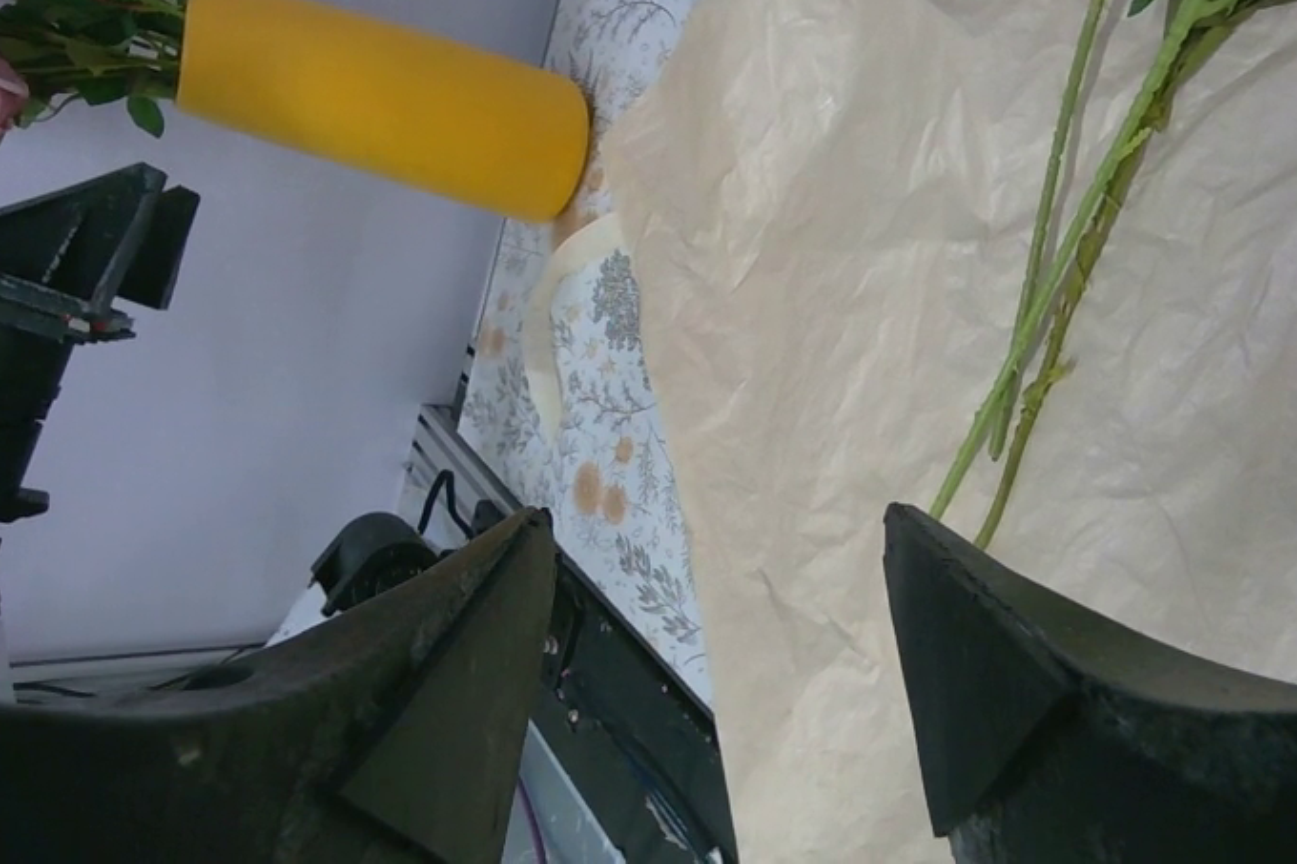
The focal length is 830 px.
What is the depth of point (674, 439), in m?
0.516
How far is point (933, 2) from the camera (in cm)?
38.7
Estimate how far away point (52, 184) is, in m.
0.652
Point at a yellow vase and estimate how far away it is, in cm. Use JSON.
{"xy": [336, 82], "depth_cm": 54.6}
